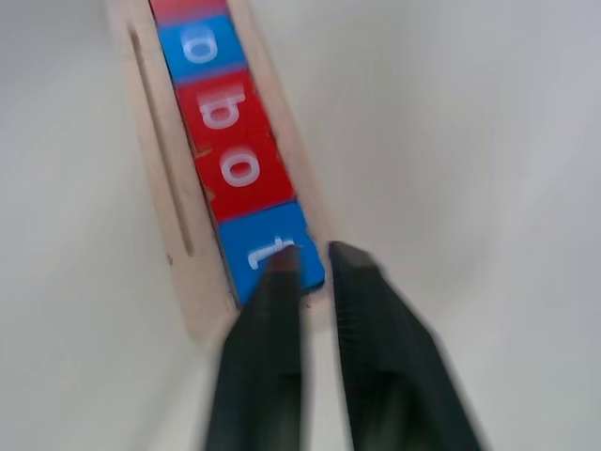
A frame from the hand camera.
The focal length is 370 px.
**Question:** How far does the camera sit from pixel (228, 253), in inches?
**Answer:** Pixel (228, 253) sits about 4.6 inches away.

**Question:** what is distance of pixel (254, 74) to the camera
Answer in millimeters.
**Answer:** 149 millimeters or so.

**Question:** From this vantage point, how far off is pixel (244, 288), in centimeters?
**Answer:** Around 11.1 centimeters.

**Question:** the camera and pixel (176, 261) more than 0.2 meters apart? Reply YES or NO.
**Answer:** NO.

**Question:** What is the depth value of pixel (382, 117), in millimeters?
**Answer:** 170 millimeters or so.

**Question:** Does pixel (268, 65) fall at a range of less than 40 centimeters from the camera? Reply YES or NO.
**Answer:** YES.

